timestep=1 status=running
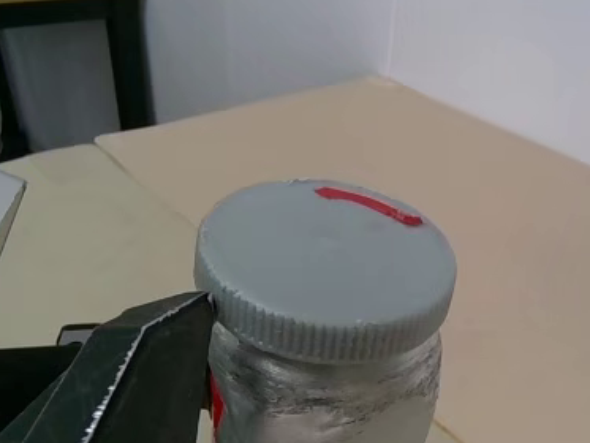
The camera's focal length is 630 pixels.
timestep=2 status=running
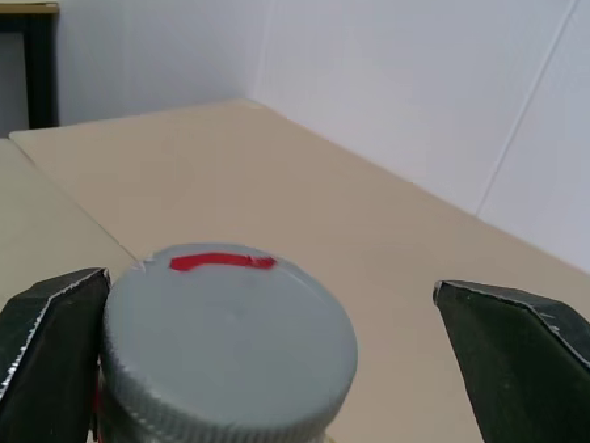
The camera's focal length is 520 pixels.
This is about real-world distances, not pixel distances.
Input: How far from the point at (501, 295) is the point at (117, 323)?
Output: Close to 0.059 metres.
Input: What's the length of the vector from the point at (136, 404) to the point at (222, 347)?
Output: It's about 0.015 metres.
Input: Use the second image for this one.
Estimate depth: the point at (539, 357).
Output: Maybe 0.074 metres.
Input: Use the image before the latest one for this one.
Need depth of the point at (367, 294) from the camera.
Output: It's about 0.095 metres away.
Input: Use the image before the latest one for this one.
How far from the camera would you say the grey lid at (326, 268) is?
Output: The depth is 0.101 metres.
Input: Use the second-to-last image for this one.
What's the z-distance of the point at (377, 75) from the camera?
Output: 0.837 metres or so.
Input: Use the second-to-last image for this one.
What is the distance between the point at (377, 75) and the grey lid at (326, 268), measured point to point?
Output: My estimate is 0.770 metres.
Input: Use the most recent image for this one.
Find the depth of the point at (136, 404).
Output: Around 0.069 metres.
